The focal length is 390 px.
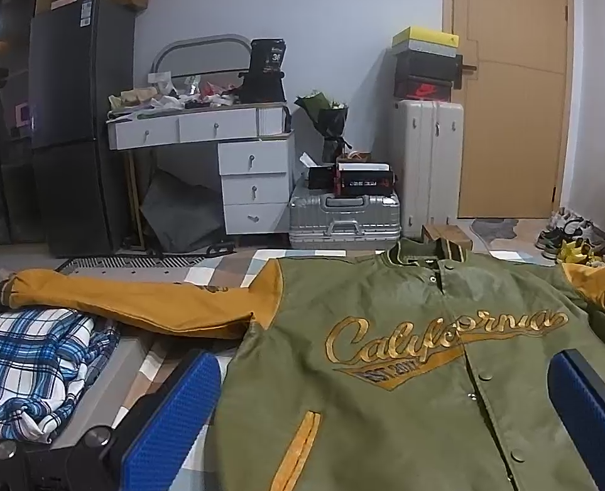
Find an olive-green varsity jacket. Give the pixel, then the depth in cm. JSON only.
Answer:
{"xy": [414, 412], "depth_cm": 32.9}

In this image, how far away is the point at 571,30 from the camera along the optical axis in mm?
1740

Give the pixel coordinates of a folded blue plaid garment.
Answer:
(19, 368)

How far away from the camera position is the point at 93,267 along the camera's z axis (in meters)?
1.748

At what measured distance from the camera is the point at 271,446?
0.300 metres

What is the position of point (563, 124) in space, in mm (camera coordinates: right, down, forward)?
(1635, -800, 1979)

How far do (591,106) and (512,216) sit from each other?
91.3cm

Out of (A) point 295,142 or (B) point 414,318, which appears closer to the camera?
(B) point 414,318

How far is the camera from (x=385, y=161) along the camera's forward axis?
1.989 metres

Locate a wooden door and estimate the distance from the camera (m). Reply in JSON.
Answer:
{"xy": [515, 67], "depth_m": 1.886}

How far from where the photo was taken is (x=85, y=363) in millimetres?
346

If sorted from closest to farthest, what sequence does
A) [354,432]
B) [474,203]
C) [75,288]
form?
1. [354,432]
2. [75,288]
3. [474,203]

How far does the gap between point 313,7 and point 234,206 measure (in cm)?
116.0

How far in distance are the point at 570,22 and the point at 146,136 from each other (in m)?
2.554

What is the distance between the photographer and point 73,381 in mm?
321

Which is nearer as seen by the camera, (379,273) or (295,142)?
(379,273)

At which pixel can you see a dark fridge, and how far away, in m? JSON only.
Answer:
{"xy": [75, 124], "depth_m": 1.625}

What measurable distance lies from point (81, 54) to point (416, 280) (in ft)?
6.099

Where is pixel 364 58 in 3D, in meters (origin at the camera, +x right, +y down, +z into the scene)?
(0.302, -1.019, 1.923)

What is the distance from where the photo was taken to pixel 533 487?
0.216 m

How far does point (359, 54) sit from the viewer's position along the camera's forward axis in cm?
191.4
